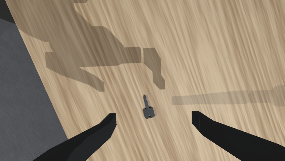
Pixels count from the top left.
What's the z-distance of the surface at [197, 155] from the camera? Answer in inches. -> around 9.0 inches
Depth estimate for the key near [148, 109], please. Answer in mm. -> around 217 millimeters
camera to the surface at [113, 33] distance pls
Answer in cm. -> around 21.0 centimeters
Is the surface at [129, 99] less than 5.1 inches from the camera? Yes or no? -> no
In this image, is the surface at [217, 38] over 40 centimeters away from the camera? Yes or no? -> no
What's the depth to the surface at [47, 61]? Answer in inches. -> around 8.4 inches
